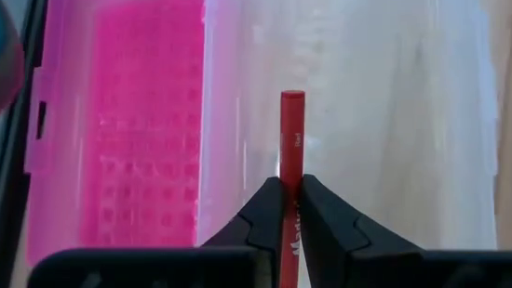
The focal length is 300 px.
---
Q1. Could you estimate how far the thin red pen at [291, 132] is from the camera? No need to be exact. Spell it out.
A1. nine centimetres

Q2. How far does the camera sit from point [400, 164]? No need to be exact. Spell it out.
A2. sixteen centimetres

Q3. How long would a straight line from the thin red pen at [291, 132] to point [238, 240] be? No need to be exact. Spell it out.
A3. four centimetres

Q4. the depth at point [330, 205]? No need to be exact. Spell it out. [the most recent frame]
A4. eight centimetres

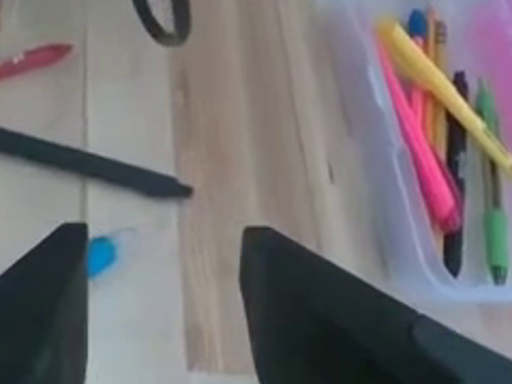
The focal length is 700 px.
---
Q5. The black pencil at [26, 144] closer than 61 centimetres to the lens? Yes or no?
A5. yes

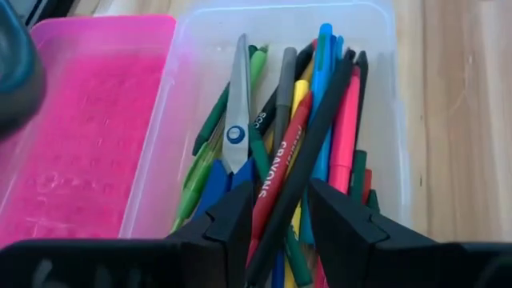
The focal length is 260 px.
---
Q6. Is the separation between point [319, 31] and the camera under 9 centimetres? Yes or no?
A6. no

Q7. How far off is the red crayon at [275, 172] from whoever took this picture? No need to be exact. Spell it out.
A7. thirteen centimetres

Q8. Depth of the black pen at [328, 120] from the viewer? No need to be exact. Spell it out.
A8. fourteen centimetres

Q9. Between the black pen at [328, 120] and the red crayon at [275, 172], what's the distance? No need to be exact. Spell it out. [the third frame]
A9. four centimetres

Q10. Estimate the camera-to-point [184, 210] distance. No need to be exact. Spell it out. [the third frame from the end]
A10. twenty centimetres

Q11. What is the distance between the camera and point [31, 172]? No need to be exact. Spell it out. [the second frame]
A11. twenty-eight centimetres

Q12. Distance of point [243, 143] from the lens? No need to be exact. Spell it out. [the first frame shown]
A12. nineteen centimetres

